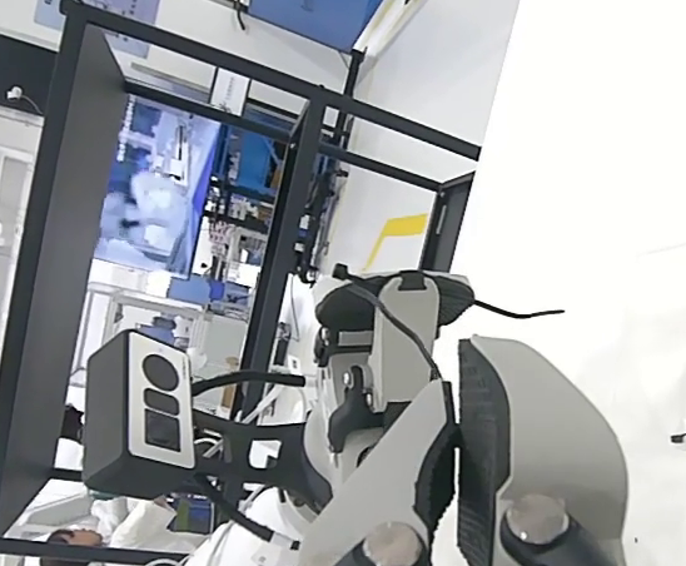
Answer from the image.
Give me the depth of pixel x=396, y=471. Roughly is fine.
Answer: Approximately 10 centimeters.
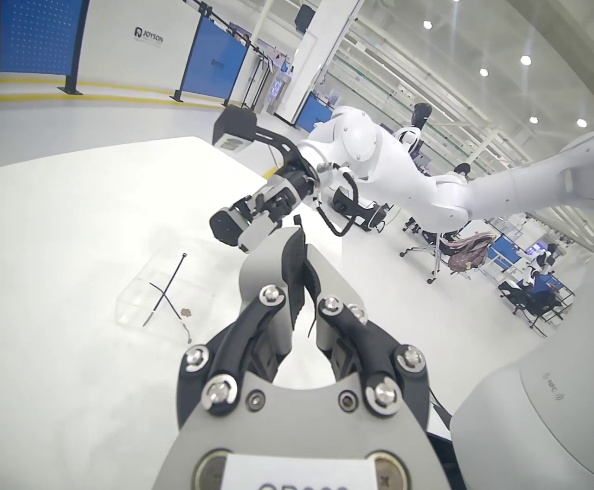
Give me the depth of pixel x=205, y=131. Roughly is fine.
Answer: Approximately 265 centimeters.
